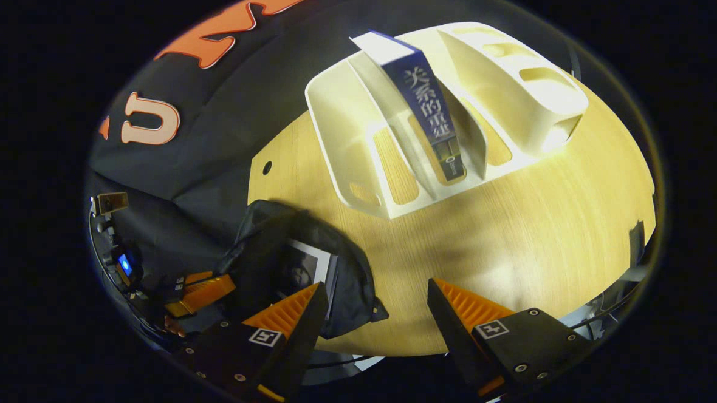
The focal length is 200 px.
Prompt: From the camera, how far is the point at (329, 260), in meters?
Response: about 0.30 metres

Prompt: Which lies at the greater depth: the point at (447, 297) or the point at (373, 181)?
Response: the point at (373, 181)

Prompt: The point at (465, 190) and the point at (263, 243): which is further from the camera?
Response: the point at (263, 243)

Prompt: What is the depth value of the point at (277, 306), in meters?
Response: about 0.10 metres

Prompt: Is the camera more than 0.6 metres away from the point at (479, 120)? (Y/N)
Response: N

